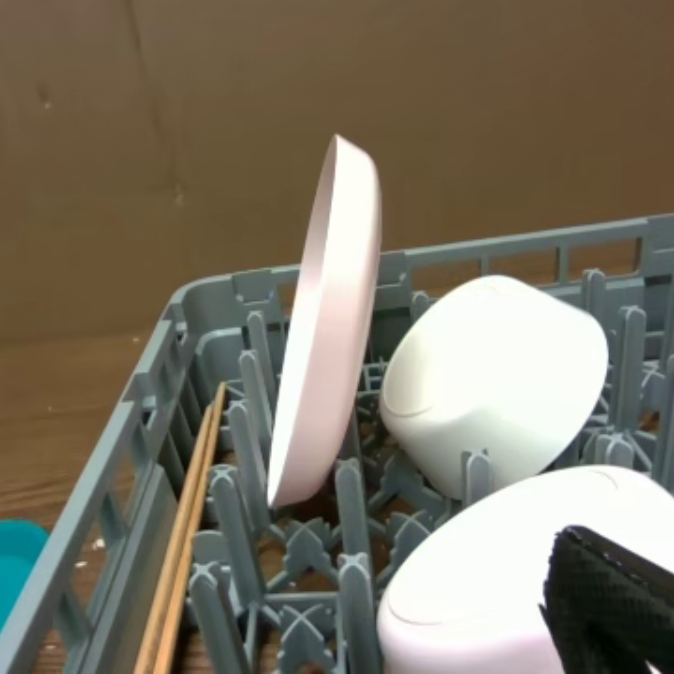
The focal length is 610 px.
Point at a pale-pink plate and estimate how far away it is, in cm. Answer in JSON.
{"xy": [339, 264], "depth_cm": 22.2}
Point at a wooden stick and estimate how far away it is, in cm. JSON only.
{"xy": [214, 437], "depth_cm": 40.4}
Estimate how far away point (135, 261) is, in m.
0.64
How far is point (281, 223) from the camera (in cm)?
60.7
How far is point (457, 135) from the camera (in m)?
0.56
